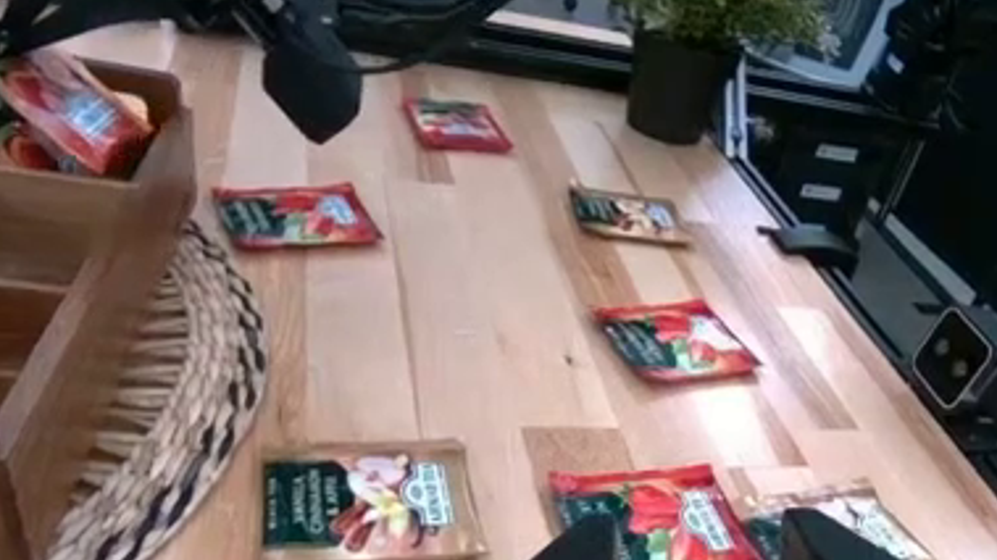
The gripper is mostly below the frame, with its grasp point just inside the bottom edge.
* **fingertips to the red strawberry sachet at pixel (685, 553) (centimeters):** 22.5
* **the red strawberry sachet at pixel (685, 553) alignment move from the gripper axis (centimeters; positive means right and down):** (1.1, 11.2)
